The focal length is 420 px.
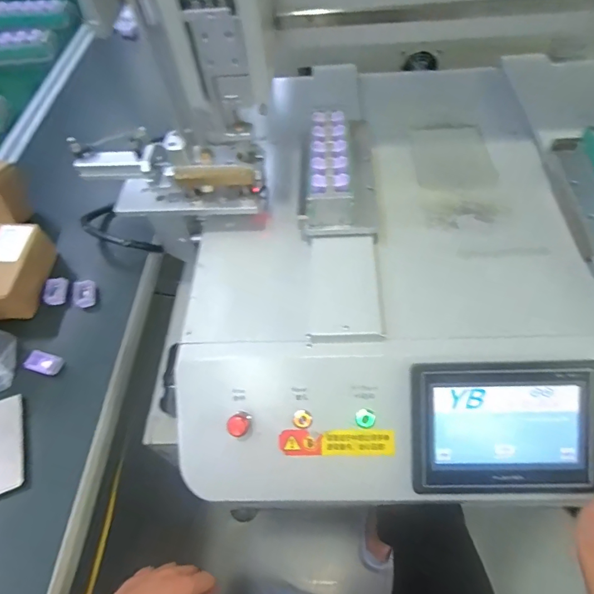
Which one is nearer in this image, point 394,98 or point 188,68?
point 188,68

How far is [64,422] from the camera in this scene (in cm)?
62.8

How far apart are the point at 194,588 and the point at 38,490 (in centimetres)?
29.6

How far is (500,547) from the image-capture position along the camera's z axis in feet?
2.987

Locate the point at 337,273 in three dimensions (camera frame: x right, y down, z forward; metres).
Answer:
(0.049, -0.028, 0.506)

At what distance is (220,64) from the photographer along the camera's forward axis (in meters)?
0.424

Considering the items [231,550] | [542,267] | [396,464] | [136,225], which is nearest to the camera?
[396,464]

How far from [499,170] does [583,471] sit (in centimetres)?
40.1

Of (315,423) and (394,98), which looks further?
(394,98)

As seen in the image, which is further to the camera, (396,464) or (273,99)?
(273,99)

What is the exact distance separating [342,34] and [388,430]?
1.560 feet

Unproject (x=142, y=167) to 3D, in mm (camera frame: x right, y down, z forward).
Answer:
(-185, -155, 521)

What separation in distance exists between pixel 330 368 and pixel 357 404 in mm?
50

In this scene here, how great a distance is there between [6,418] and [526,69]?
0.943 m

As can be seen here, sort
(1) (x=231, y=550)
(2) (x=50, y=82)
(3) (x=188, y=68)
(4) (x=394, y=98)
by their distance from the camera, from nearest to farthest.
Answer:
(3) (x=188, y=68), (4) (x=394, y=98), (2) (x=50, y=82), (1) (x=231, y=550)

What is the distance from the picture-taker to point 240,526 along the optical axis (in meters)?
1.104

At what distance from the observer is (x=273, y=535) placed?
3.579 ft

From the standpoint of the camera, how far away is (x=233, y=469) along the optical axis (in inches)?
19.03

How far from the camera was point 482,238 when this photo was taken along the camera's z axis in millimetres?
555

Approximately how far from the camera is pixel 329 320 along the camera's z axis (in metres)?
0.478

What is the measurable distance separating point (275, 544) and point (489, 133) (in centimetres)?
105.4

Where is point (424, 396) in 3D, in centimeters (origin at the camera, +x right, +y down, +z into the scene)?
(13.9, 10.8, 45.3)

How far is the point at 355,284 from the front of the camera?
1.624ft
